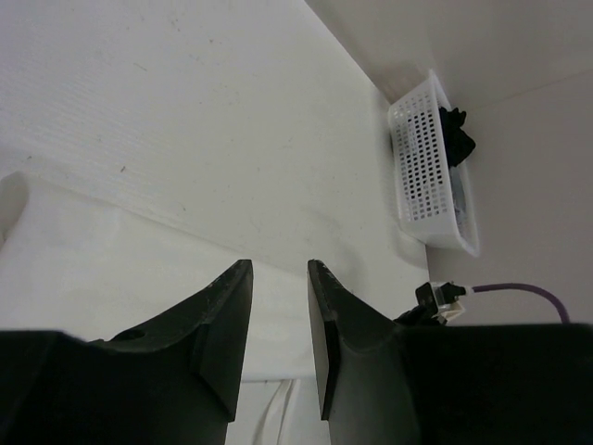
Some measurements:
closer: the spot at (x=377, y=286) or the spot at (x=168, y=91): the spot at (x=168, y=91)
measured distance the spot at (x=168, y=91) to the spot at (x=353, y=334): 28 cm
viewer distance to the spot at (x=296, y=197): 42 cm
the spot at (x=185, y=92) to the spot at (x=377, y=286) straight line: 40 cm
